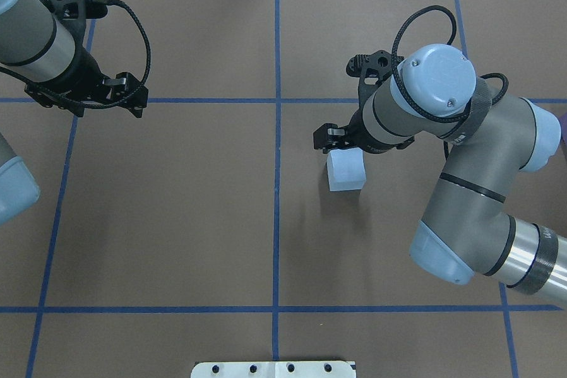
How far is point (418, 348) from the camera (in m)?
0.74
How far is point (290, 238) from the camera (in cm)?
79.7
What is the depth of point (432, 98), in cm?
44.4
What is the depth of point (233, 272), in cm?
78.0
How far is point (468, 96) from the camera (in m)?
0.45
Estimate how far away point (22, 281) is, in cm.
76.5
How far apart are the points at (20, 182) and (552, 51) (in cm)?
100.5
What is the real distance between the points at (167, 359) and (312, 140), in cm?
46.2
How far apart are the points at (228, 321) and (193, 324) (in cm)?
6.0
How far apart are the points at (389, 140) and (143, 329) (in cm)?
51.6
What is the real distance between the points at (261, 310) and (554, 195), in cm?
58.4
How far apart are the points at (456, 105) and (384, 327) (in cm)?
46.2
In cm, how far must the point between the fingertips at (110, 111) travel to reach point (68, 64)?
18.3
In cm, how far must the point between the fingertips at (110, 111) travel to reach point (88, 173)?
21.9
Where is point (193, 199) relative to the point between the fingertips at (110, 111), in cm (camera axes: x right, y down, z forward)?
9.5, 15.0, 14.9
